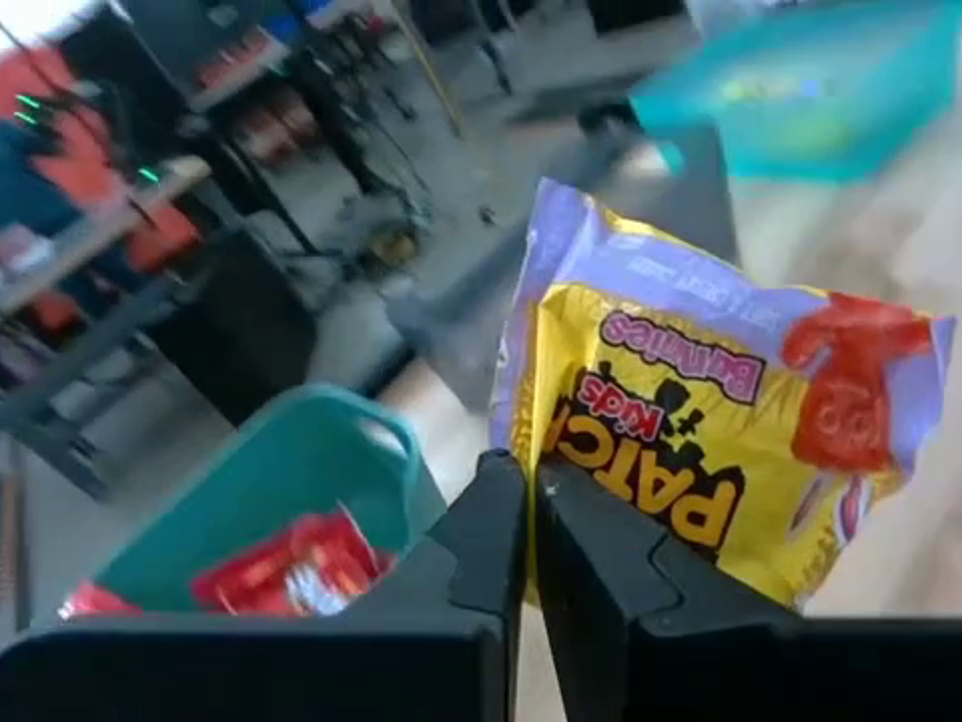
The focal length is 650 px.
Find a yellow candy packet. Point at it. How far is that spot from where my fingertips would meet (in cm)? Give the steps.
Where the fingertips would meet: pixel (529, 480), depth ≈ 11.0 cm
Yellow candy packet: pixel (726, 434), depth ≈ 10.2 cm
Forward = object depth - fingertip depth = 10.2 - 11.0 = -0.8 cm
Right of the fingertips ≈ 3.1 cm
Down from the fingertips ≈ -0.8 cm
Distance = sqrt(forward^2 + right^2 + down^2) = sqrt((-0.8)^2 + 3.1^2 + (-0.8)^2) = 3.3 cm
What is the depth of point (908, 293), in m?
0.313
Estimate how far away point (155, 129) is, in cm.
305.8
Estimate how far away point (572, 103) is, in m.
3.567
